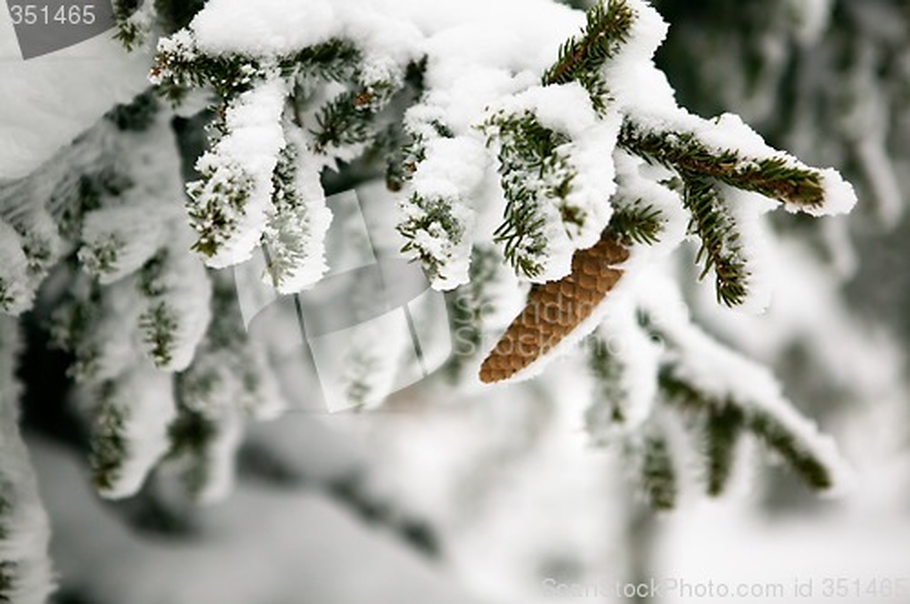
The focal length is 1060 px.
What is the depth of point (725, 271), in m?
0.576
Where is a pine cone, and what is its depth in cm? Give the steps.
Location: (556, 310)
Edge pixels: (483, 381), (621, 244)
Size in pixels = sqrt((621 - 483)^2 + (381 - 244)^2) = 194 px
Physical size: about 12.0 cm
Depth = focal length * physical size / size in pixels = 1060 * 12.0 / 194 = 65.6 cm
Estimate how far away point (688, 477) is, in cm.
95.2
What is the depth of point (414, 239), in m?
0.573
